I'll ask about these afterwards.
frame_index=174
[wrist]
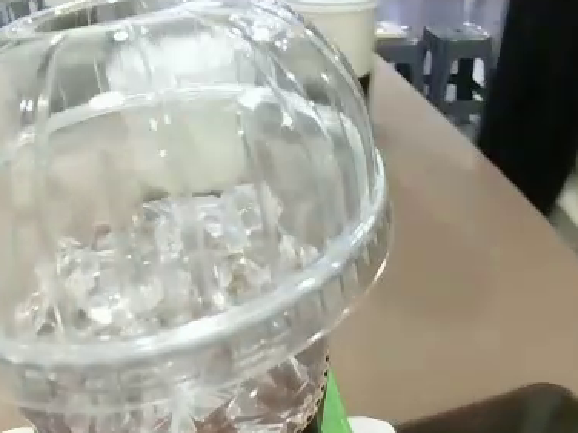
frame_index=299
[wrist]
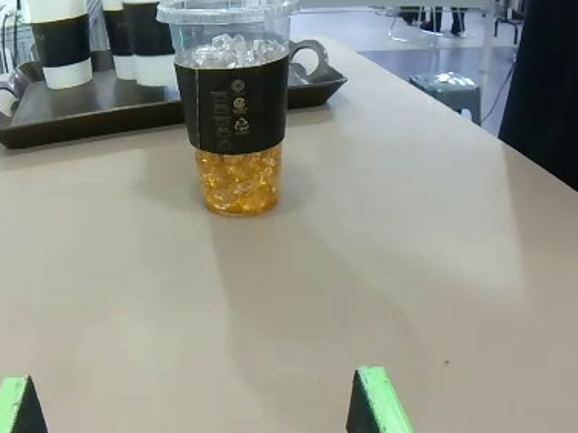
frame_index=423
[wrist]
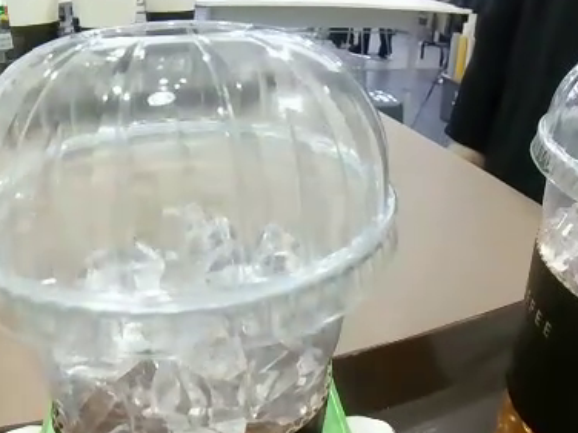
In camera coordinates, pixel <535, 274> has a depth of 173 millimetres.
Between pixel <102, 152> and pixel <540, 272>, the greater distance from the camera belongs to pixel <540, 272>.
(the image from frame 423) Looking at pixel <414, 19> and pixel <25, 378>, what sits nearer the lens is pixel <25, 378>.
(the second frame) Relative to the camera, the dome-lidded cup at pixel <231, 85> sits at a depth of 330 millimetres.
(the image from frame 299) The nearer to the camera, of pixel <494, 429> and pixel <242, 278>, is pixel <494, 429>.
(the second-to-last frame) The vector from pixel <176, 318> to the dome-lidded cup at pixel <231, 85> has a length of 142 millimetres.
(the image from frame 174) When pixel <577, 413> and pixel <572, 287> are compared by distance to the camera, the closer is pixel <577, 413>.
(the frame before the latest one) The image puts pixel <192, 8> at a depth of 307 millimetres.
